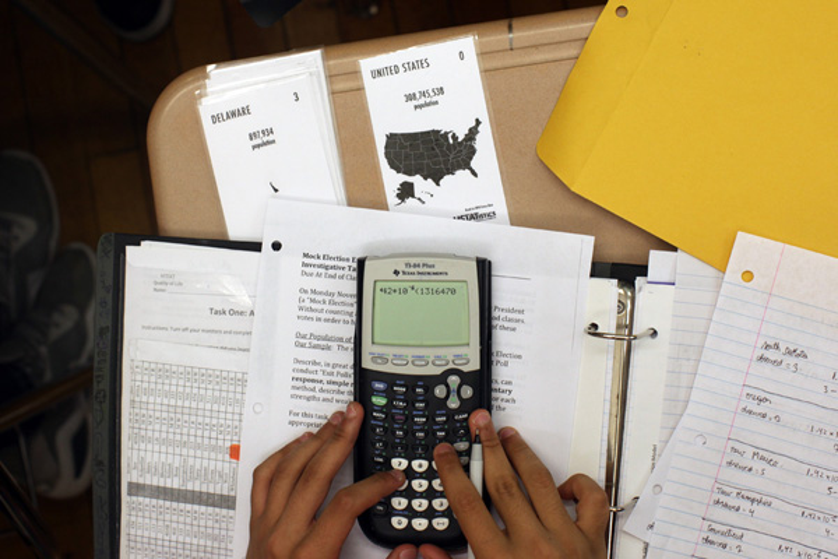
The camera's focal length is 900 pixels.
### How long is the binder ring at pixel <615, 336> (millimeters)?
47

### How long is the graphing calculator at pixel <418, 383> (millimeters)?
189

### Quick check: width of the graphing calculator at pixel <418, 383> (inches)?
3.4

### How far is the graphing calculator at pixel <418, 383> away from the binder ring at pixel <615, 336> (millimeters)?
132

